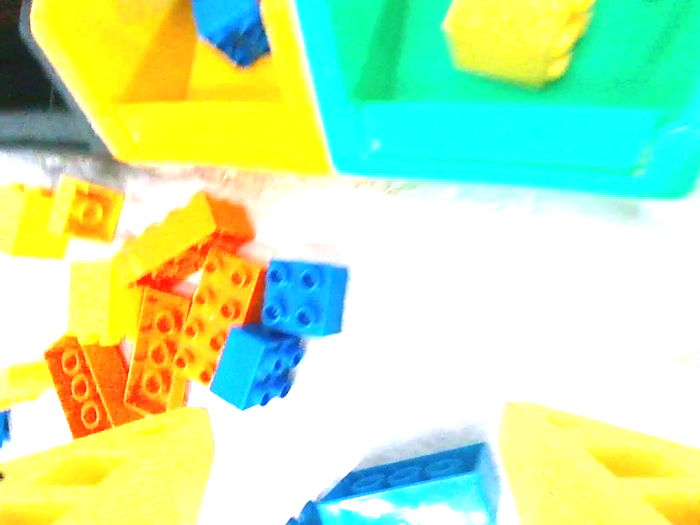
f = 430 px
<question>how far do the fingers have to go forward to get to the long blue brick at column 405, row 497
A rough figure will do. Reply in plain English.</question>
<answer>About 3 centimeters.</answer>
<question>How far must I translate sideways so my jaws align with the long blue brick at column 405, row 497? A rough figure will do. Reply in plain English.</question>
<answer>Something like 2 centimeters to the right.</answer>
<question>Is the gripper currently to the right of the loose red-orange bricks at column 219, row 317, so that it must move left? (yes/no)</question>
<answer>Yes.</answer>
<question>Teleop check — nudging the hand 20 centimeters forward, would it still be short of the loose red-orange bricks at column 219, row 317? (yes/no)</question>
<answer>No.</answer>
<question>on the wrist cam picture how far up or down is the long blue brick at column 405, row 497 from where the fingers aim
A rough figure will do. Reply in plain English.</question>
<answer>That's 7 centimeters down, gripper frame.</answer>
